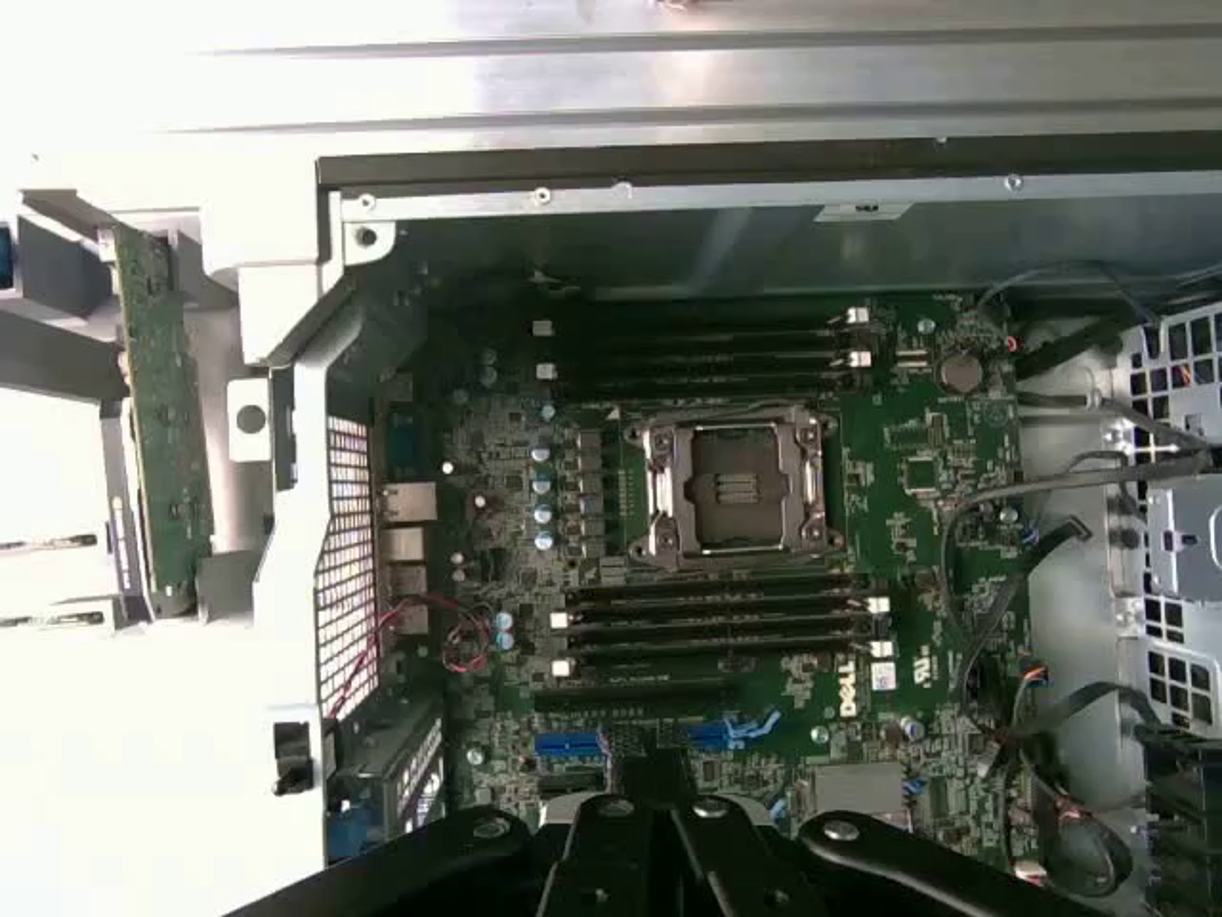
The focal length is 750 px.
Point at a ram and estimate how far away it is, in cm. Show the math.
Location: (159, 413)
Endpoints: (144, 232), (187, 614)
Span in the image = √((187 − 144)² + (614 − 232)²) = 384 px
Actual span ≈ 16.4 cm
Depth = focal length × actual span ÷ span in the image = 750 × 16.4 ÷ 384 = 32.0 cm
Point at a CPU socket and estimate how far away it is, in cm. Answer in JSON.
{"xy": [741, 488], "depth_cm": 35.9}
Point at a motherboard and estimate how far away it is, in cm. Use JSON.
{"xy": [900, 495], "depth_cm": 36.4}
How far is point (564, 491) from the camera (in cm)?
35.9
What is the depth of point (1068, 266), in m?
0.321
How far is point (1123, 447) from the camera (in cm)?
37.7
